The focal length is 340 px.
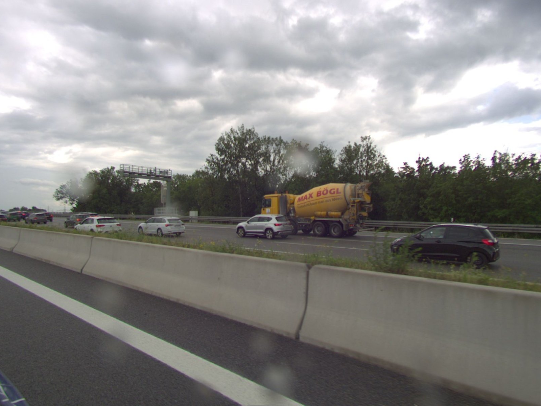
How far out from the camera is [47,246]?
31.1 ft

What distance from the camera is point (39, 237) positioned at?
1005 centimetres

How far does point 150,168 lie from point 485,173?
49968 mm

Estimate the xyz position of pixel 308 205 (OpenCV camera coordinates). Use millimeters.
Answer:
(2781, 193, 24939)

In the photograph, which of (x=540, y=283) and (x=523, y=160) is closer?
(x=540, y=283)

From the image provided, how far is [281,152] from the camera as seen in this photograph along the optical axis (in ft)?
229

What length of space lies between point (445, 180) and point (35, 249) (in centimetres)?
5429

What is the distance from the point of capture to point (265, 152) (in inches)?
2732

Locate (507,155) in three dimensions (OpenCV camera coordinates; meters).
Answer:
(34.14, -6.73, 49.91)

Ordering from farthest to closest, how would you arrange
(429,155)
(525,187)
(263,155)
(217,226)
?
(263,155) → (429,155) → (525,187) → (217,226)

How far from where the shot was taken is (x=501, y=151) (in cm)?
5052

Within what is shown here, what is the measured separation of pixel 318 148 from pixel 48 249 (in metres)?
73.1

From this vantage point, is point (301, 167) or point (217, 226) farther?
point (301, 167)

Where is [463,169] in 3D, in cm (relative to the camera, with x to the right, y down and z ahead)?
(3045, -520, 5453)

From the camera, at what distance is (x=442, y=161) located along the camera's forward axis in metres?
59.9

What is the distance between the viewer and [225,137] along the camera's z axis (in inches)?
2858

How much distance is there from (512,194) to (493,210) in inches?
119

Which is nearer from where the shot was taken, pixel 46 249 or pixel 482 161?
pixel 46 249

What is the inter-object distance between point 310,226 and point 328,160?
143 ft

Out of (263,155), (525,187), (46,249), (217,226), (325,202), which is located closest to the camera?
(46,249)

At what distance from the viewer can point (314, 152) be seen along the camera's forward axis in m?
66.9

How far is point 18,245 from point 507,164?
5815cm

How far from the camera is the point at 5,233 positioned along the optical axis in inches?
502
